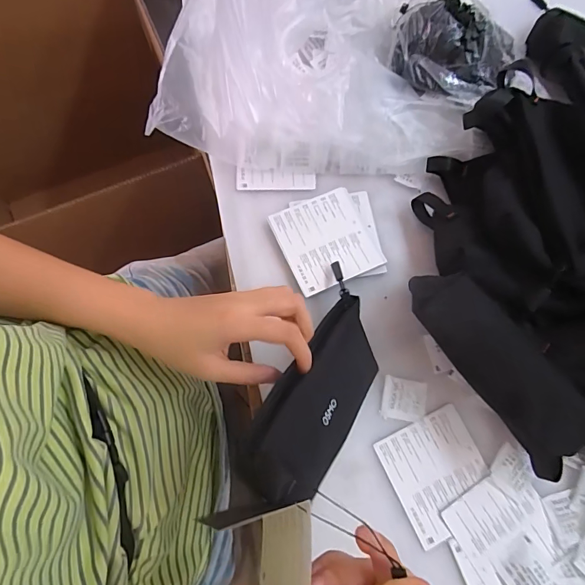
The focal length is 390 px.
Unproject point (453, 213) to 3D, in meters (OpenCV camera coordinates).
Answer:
(0.162, -0.080, 0.395)

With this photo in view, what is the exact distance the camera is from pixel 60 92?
0.91 metres

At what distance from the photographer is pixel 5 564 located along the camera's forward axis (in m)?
0.20

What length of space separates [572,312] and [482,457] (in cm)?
15.8

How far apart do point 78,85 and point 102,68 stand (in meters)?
0.08

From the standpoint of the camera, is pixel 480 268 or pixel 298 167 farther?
pixel 298 167

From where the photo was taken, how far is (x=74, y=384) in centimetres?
28.9

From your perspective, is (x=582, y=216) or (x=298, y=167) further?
(x=298, y=167)

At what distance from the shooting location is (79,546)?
25.5cm

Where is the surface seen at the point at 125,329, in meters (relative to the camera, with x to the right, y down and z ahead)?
(-0.130, 0.029, 0.306)

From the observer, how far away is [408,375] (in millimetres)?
389

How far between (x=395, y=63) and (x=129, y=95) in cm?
73.1

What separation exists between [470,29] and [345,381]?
0.41 meters

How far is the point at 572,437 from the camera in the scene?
31.1 centimetres

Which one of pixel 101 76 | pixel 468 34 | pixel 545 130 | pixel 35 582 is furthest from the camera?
pixel 101 76

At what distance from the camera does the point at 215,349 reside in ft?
0.97

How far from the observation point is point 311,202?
1.411 ft

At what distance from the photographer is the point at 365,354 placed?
1.230ft

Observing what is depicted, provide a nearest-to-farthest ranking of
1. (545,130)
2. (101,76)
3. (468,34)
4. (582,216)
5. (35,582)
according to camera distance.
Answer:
(35,582)
(582,216)
(545,130)
(468,34)
(101,76)

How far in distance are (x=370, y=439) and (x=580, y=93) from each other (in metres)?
0.39

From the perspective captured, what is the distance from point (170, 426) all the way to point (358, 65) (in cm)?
37.7

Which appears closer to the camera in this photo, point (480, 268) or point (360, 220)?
point (480, 268)

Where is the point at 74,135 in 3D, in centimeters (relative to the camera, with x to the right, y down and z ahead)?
(-55.0, -39.5, 98.7)
